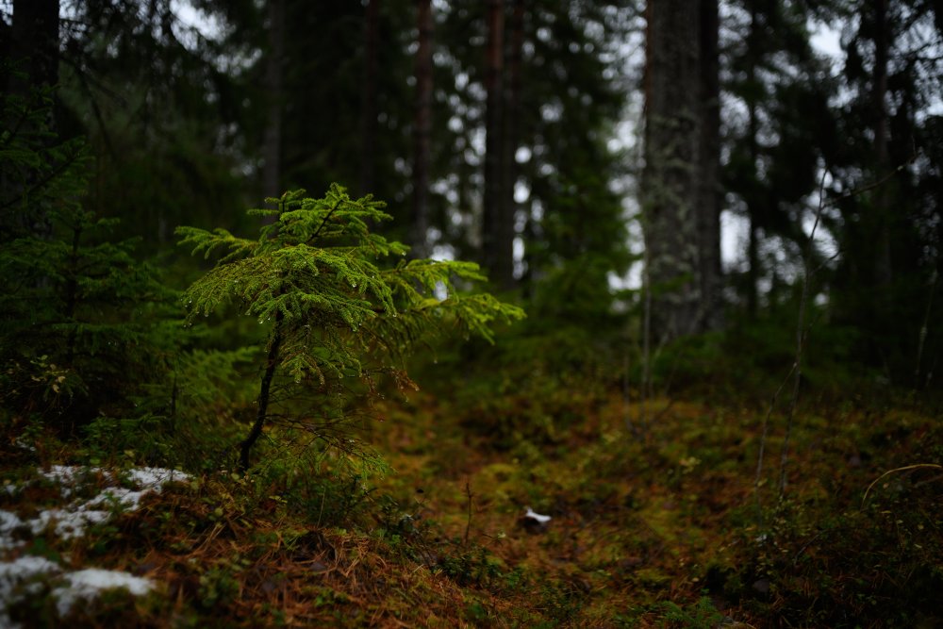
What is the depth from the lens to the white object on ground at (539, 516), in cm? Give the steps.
Edges: (524, 510), (551, 520)
Real size across the view: about 25.2 cm
Apparent size = sqrt((551 - 524)^2 + (520 - 510)^2) = 29 px
Focal length: about 510 px
Distance from the camera = focal length * real size / apparent size = 510 * 25.2 / 29 = 443.2 cm
